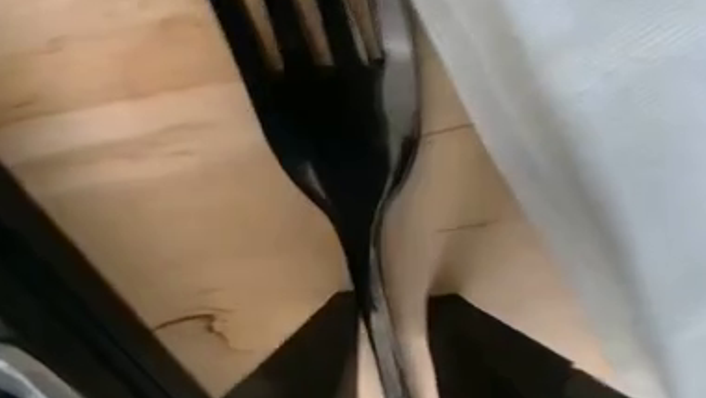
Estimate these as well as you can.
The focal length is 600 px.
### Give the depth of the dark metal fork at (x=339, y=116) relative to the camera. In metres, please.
0.076 metres.

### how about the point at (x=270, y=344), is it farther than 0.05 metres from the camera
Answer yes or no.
Yes.

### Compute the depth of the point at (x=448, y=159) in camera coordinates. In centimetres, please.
7.6 centimetres.

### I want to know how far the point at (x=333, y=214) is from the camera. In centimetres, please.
8.3 centimetres.

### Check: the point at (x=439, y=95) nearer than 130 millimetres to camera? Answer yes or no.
Yes.

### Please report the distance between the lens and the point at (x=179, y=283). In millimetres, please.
99 millimetres.

